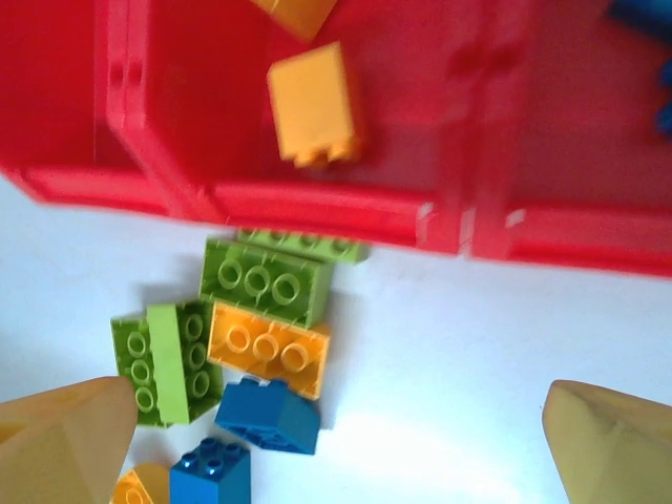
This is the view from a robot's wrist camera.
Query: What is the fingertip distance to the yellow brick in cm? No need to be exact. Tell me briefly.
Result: The Euclidean distance from the gripper fingertips to the yellow brick is 12 cm.
